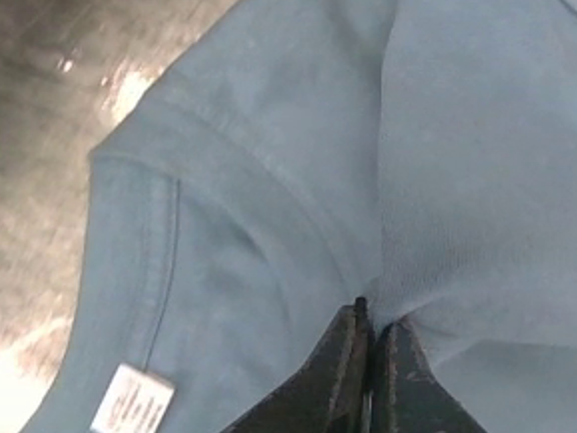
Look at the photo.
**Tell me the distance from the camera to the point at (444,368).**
29.3 centimeters.

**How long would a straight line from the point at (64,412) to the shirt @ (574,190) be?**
19.5 centimeters.

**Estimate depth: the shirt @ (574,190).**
27.4 centimeters.

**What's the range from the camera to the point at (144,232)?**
28.0 centimeters.

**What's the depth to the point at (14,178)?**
27.7 centimeters.

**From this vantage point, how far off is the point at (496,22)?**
28.2 centimeters.

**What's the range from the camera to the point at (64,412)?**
27.9 centimeters.

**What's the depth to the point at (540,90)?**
28.1 centimeters.

